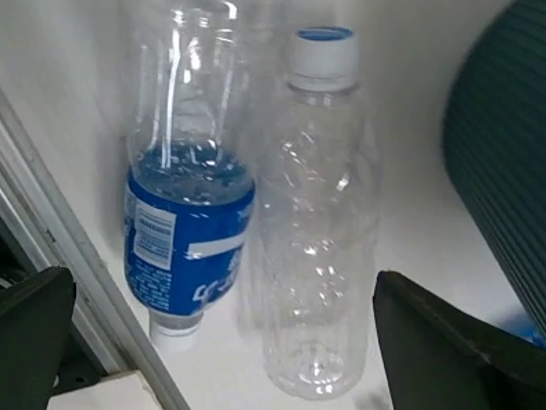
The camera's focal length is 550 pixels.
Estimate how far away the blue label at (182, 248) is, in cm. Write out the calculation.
Actual span ≈ 5.8 cm
Endpoints: (126, 242), (240, 255)
Apparent span = √((240 − 126)² + (255 − 242)²) = 115 px
Depth = focal length × actual span ÷ apparent span = 550 × 5.8 ÷ 115 = 27.7 cm
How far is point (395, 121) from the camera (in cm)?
29.9
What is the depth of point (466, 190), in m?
0.279
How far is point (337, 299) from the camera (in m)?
0.307
